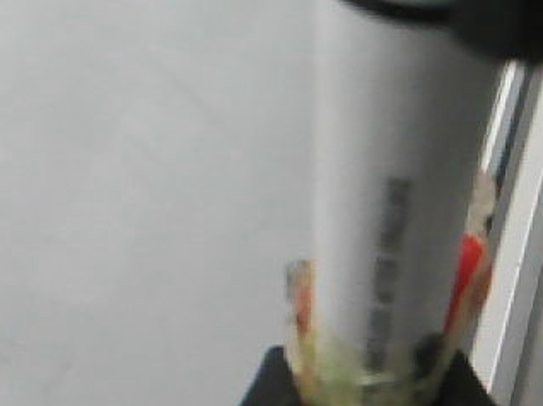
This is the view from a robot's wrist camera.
* **depth order point [67, 55] vs point [204, 384] - farther:** Point [204, 384]
* **point [62, 195] depth value:** 0.205 m
* **point [151, 398] depth:** 0.225 m
* **point [5, 91] z-depth:** 0.195 m
* **lens-to-point [169, 7] distance:** 0.226 m
* **range to point [279, 219]:** 0.257 m
